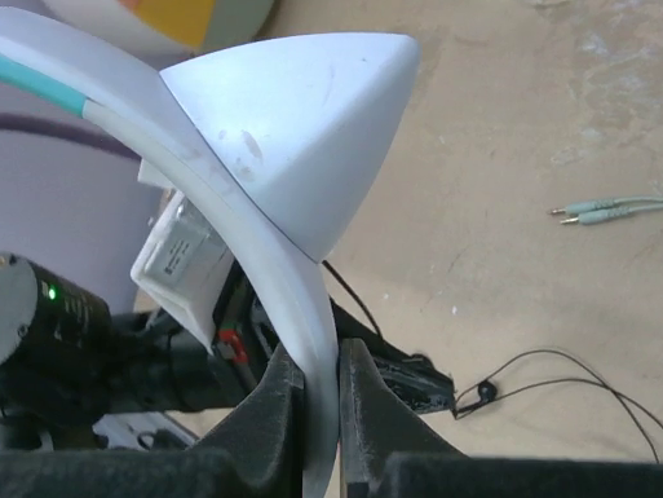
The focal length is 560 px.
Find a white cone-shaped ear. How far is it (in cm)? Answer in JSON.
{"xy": [294, 102], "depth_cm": 10.5}
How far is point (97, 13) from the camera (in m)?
0.580
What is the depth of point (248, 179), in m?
0.103
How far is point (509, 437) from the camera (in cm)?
43.8
